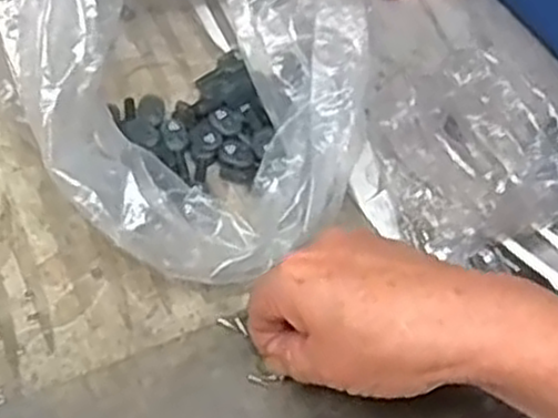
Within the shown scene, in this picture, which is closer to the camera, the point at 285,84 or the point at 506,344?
the point at 506,344

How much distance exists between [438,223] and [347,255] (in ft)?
0.317

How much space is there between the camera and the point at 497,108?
44.7cm

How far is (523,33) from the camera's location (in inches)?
20.89

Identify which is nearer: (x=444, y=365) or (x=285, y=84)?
(x=444, y=365)

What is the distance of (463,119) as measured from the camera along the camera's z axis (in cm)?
45.8

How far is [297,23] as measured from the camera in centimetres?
46.7

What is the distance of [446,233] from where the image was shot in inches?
16.68

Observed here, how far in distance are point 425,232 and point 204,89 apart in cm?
14.1

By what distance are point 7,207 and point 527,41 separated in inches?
12.71

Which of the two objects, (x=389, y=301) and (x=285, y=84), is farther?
(x=285, y=84)

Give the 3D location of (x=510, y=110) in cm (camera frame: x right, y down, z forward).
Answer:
(11.7, -5.1, 44.6)

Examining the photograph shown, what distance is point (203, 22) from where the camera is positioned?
50.2 cm

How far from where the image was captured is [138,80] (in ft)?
1.553

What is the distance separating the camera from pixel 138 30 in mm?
490

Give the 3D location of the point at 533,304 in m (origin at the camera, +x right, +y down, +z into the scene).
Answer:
(0.091, 0.034, 0.318)

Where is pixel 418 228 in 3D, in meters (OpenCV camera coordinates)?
(0.068, 0.010, 0.427)

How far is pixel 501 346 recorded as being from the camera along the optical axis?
0.309 m

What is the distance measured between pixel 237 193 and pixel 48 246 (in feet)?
0.330

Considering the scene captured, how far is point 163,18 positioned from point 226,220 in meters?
0.160

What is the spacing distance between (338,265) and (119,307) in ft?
0.394
